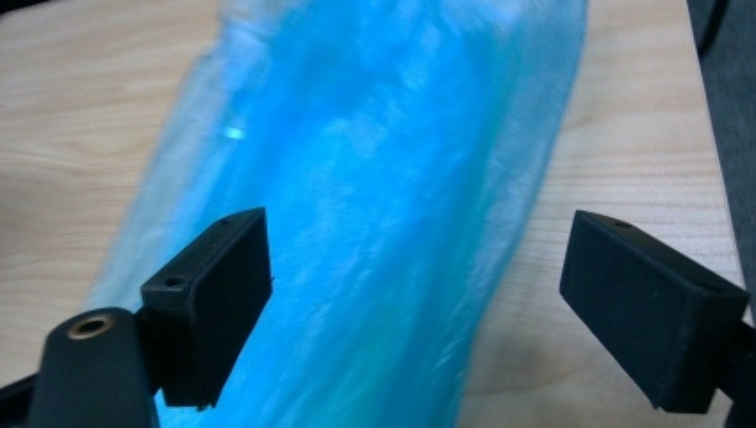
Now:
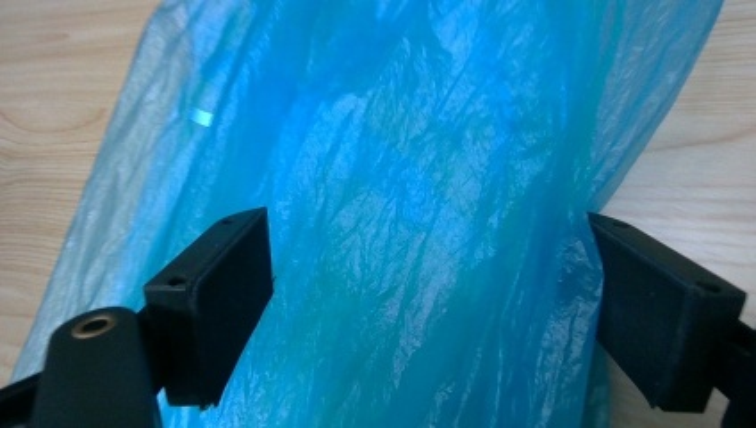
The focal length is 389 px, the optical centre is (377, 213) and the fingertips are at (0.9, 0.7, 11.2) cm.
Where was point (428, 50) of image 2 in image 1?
[396, 89]
